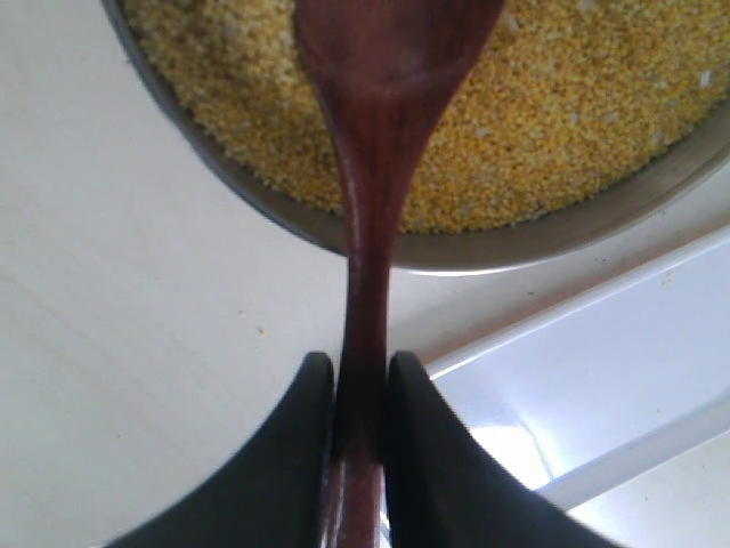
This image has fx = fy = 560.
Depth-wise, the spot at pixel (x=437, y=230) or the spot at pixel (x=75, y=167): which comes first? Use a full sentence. From the camera's viewpoint, the closer of the spot at pixel (x=437, y=230) and the spot at pixel (x=75, y=167) is the spot at pixel (x=437, y=230).
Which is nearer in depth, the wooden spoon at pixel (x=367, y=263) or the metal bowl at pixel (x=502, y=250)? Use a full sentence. Of the wooden spoon at pixel (x=367, y=263) and the metal bowl at pixel (x=502, y=250), the lower depth value goes to the wooden spoon.
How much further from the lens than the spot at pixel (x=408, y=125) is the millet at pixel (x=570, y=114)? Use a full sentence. Compared with the spot at pixel (x=408, y=125), the millet at pixel (x=570, y=114) is farther from the lens by 1.1 in.
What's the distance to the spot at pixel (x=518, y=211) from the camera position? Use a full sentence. Along the camera's viewing axis, the spot at pixel (x=518, y=211) is 5.4 in out.
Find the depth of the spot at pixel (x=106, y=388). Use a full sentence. In this image, the depth of the spot at pixel (x=106, y=388) is roughly 8.1 in.
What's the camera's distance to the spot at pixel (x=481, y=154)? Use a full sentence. From the viewpoint of this photo, the spot at pixel (x=481, y=154) is 4.9 in away.
